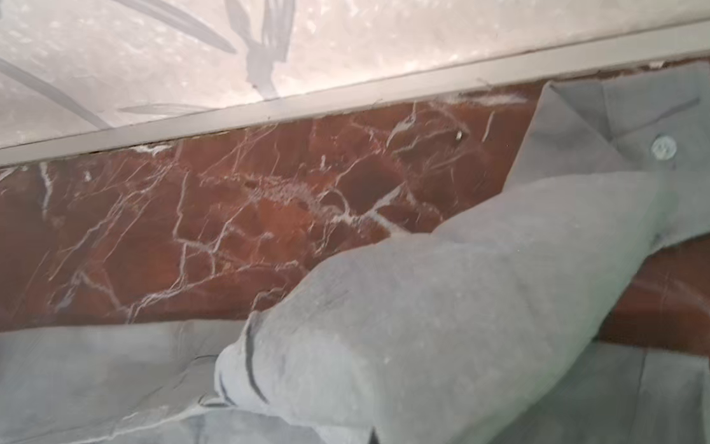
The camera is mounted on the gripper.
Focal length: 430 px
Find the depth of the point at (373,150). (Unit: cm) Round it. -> Estimated at 31 centimeters.
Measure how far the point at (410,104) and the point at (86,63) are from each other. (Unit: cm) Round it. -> Around 27 centimeters, point to point.
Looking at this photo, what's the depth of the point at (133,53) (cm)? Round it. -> Somewhere near 35 centimeters.
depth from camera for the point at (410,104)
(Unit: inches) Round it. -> Its depth is about 12 inches.
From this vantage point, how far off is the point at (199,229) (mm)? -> Roughly 358 millimeters from the viewpoint.
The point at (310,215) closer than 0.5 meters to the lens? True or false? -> True.
